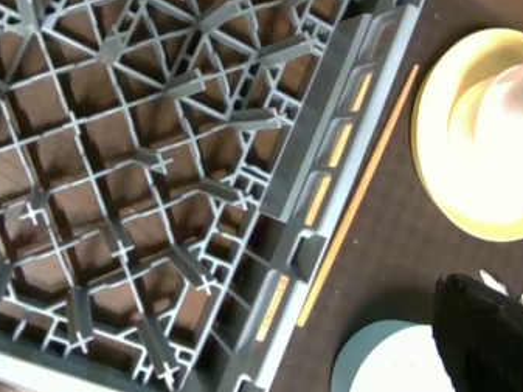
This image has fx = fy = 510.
Prompt: I need to center on the wooden chopstick at (407,87). Shift left or right? Use a full sentence.
Response: In this image, the wooden chopstick at (407,87) sits on the gripper's right.

Prompt: Tell me how much farther the gripper must advance to line up with the wooden chopstick at (407,87). Use a full sentence.
Response: The along-axis distance from the fingertips to the wooden chopstick at (407,87) works out to 330 mm.

